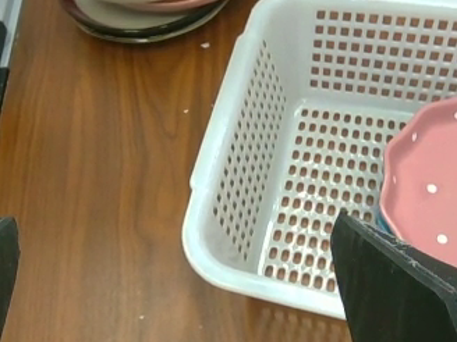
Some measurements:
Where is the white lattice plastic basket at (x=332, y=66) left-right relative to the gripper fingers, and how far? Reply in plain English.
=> It comes to 136 mm right.
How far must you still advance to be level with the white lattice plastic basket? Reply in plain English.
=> Around 289 mm forward.
